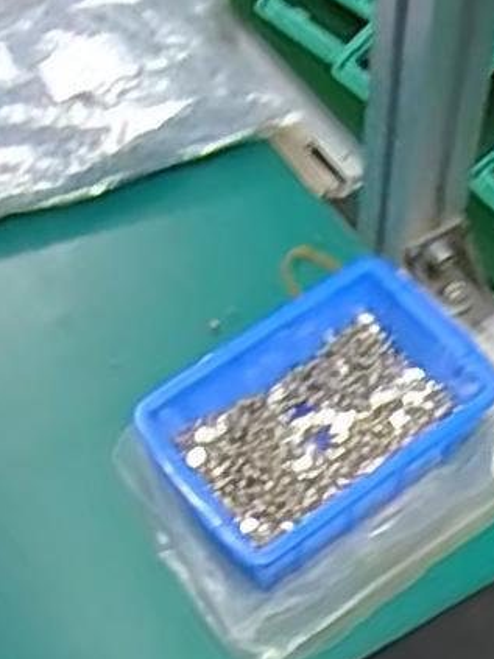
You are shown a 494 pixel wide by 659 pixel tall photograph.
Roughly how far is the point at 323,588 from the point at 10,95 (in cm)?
33.1

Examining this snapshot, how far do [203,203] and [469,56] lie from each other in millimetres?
201

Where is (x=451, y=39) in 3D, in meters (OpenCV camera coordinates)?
(0.087, -0.124, 0.454)

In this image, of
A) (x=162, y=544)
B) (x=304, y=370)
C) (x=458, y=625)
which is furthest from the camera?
(x=304, y=370)

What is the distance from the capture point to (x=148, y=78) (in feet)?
2.00

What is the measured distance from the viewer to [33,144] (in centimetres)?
59.5

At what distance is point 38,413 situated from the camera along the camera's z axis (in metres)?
0.57

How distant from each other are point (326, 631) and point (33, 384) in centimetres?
21.4

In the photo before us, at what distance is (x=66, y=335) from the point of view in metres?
0.58

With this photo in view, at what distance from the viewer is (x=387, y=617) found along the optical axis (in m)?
0.47

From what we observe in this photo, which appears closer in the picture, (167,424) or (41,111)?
(167,424)

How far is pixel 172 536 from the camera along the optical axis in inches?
18.91

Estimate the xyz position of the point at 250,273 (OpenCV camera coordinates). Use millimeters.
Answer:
(2, -31, 589)

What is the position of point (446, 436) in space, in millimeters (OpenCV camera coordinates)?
(89, 48, 466)

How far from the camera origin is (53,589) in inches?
20.50

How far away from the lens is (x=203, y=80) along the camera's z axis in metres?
0.61

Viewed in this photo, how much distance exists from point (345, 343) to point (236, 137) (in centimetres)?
15.6

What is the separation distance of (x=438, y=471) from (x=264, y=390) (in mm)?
94

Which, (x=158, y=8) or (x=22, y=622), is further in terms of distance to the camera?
(x=158, y=8)

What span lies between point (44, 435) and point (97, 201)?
0.14 meters

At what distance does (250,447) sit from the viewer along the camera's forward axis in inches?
19.83

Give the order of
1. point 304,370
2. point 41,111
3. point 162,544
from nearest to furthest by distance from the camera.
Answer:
point 162,544, point 304,370, point 41,111

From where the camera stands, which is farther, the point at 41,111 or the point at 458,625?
the point at 41,111
